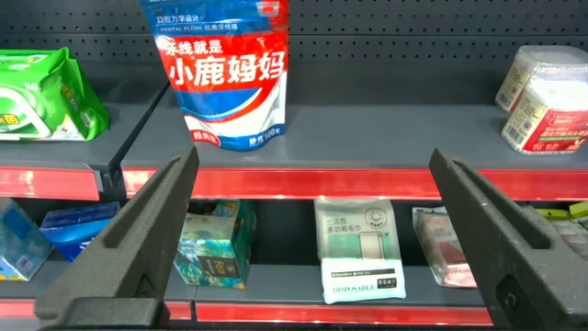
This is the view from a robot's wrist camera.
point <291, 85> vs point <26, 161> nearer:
Point <26, 161>
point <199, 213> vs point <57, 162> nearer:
Point <57, 162>
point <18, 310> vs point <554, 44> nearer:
Point <554, 44>
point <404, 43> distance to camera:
540 mm
